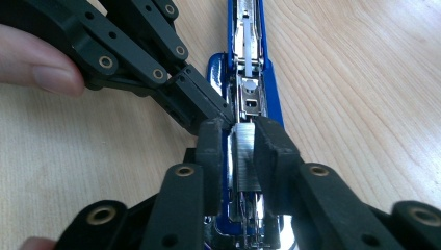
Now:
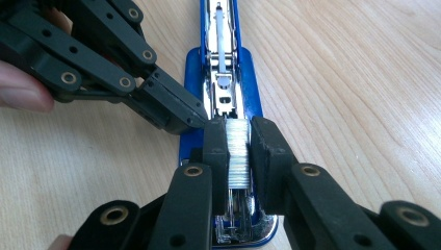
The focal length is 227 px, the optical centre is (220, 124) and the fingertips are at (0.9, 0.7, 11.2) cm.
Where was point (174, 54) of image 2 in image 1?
[195, 59]
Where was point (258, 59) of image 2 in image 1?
[277, 70]
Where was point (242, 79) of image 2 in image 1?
[265, 86]
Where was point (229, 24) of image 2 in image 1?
[255, 32]
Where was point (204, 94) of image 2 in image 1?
[227, 97]
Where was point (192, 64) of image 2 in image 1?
[214, 69]
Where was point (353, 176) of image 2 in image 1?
[372, 192]
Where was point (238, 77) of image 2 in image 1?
[263, 83]
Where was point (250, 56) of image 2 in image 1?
[271, 66]
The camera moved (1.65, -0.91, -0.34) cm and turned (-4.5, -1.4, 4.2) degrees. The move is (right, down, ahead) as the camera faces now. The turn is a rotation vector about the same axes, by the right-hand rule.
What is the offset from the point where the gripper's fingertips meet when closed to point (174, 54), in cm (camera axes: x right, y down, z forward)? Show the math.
In image 1: (195, 59)
Lens distortion: small
Without the rotation = (195, 59) rotated by (4.5, 1.4, -4.2) degrees = (195, 41)
Shift in x = 195 - 174 = 21 px
Pixels from centre = 195 - 220 = -25 px
Depth = (focal length * move right - pixels from centre * move ahead) / shift = (227 * 1.65 - (-25) * (-0.34)) / 21 = (374.55 - 8.5) / 21 = 366.05 / 21 = 17.4 cm
Right of the camera = (x - centre x) * depth / focal length = (174 - 220) * 17.4 / 227 = -3.5 cm
Down from the camera = (y - centre y) * depth / focal length = (54 - 124) * 17.4 / 227 = -5.4 cm
Offset = (right, down, depth) - fingertips = (-3.5, -5.4, 17.4) - (0.9, 0.7, 11.2) = (-4.4, -6.1, 6.2) cm
Between the fingers? no
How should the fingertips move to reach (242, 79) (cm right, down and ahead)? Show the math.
In image 1: (265, 86)
Lens distortion: small
Without the rotation = (265, 86) rotated by (4.5, 1.4, -4.2) degrees = (268, 64)
Shift in x = 268 - 242 = 26 px
Pixels from centre = 268 - 220 = 48 px
Depth = (focal length * move right - pixels from centre * move ahead) / shift = (227 * 1.65 - 48 * (-0.34)) / 26 = (374.55 - (-16.32)) / 26 = 390.87 / 26 = 15.0 cm
Right of the camera = (x - centre x) * depth / focal length = (242 - 220) * 15.0 / 227 = 1.5 cm
Down from the camera = (y - centre y) * depth / focal length = (79 - 124) * 15.0 / 227 = -3.0 cm
Offset = (right, down, depth) - fingertips = (1.5, -3.0, 15.0) - (0.9, 0.7, 11.2) = (0.6, -3.7, 3.8) cm
Between the fingers? no
